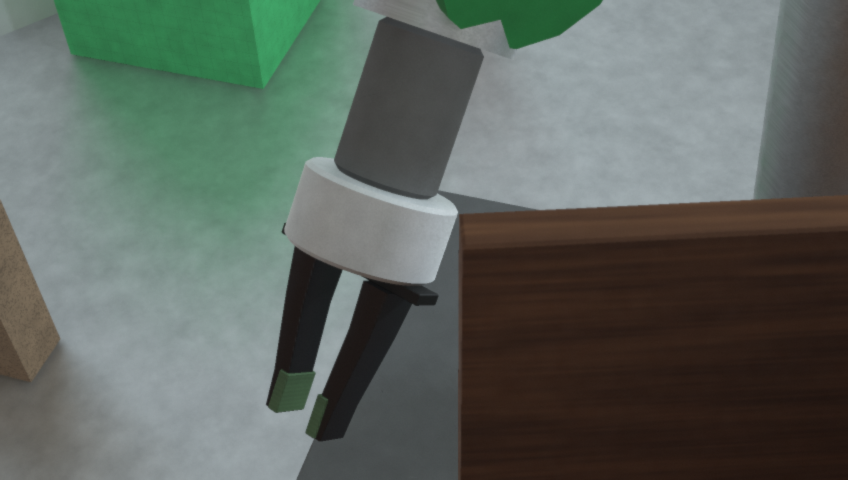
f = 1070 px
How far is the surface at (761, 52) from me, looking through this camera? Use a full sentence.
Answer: From the lens, the surface at (761, 52) is about 2.60 m away.
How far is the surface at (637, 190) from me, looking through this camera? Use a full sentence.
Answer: From the lens, the surface at (637, 190) is about 2.28 m away.
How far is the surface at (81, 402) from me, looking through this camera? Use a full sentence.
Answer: From the lens, the surface at (81, 402) is about 1.93 m away.
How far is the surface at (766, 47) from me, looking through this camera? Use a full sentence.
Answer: From the lens, the surface at (766, 47) is about 2.61 m away.
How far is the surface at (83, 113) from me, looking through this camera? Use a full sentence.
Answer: From the lens, the surface at (83, 113) is about 2.49 m away.
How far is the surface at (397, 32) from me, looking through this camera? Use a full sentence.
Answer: From the lens, the surface at (397, 32) is about 0.49 m away.
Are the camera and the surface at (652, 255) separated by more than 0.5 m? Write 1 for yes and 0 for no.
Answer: 0
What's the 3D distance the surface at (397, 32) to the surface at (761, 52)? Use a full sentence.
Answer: The real-world distance between the surface at (397, 32) and the surface at (761, 52) is approximately 2.30 m.
